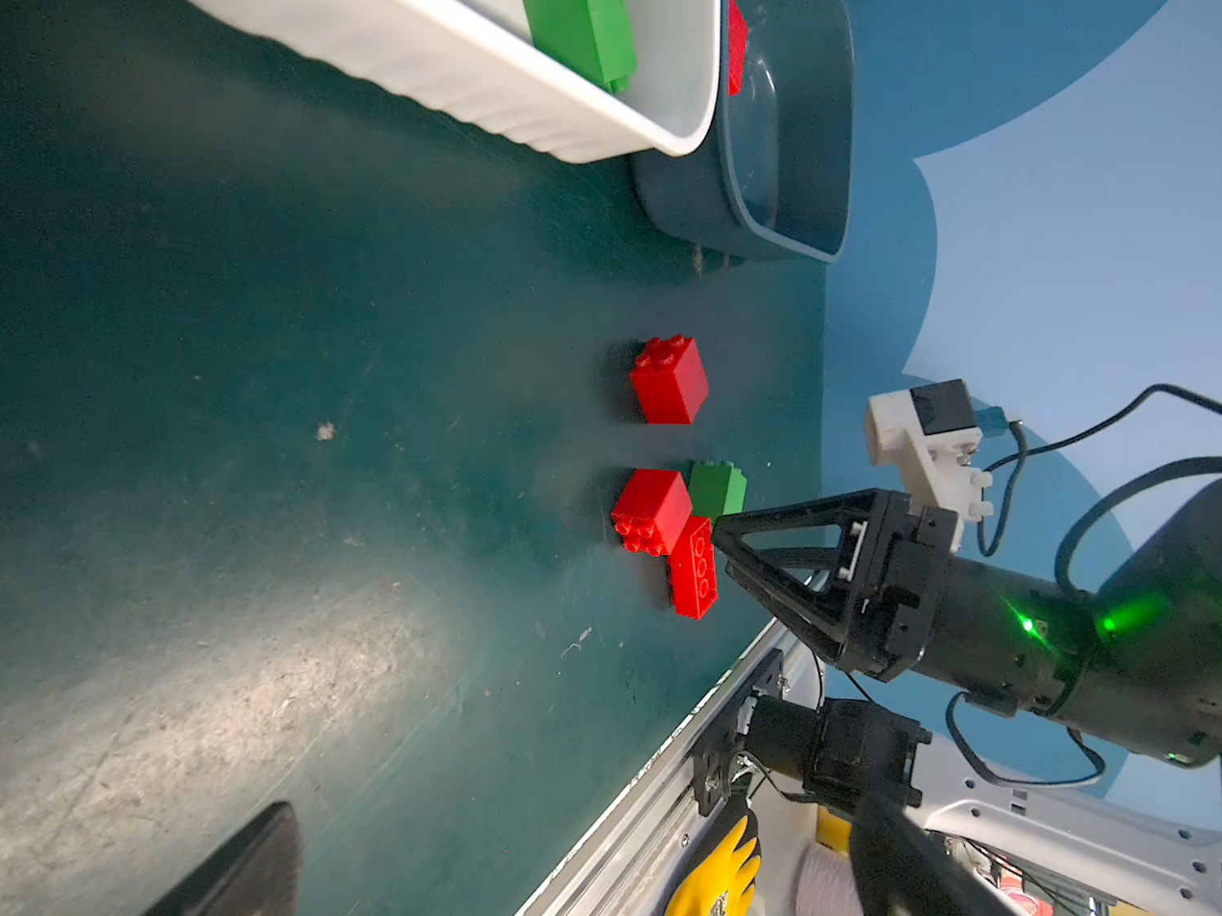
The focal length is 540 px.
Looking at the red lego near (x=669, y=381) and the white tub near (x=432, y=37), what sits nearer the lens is the white tub.
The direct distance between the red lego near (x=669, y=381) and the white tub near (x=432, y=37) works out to twenty-one centimetres.
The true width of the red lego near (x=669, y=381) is four centimetres.
